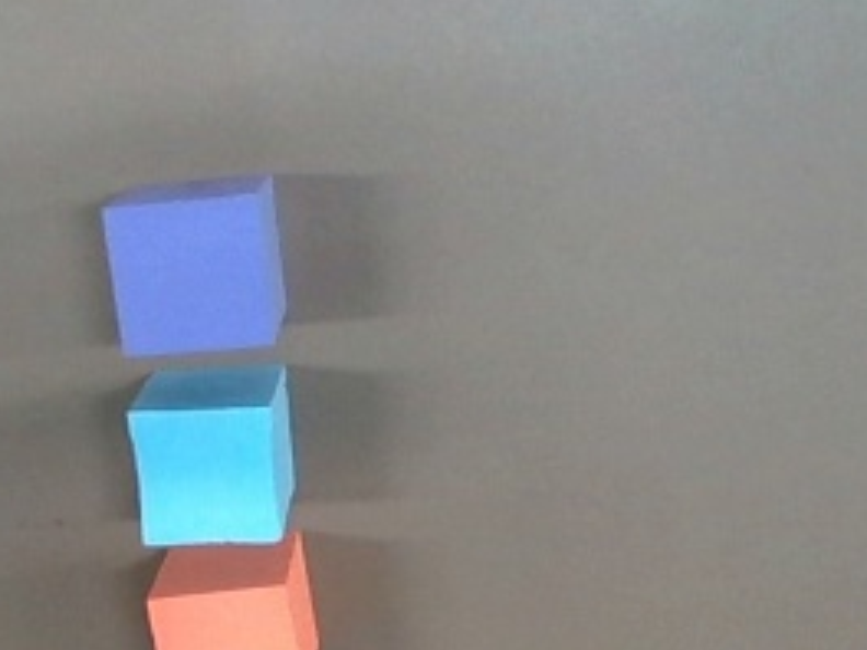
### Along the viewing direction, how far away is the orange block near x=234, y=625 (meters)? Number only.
0.55

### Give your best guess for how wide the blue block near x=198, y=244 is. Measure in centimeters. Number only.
6

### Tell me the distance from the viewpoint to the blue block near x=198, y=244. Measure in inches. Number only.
19

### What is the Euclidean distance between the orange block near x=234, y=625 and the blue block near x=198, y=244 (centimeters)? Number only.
17

